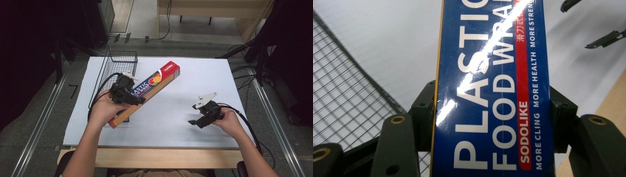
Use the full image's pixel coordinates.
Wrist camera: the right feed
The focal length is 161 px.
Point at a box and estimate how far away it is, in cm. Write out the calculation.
Position in the image: (490, 91)
Endpoints: (436, 88), (549, 88)
Span in the image = 549 - 436 = 113 px
True span ~ 5.7 cm
Distance = focal length * true span / span in the image = 161 * 5.7 / 113 = 8.1 cm
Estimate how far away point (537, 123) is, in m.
0.07
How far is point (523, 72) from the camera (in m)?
0.08
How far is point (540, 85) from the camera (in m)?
0.08
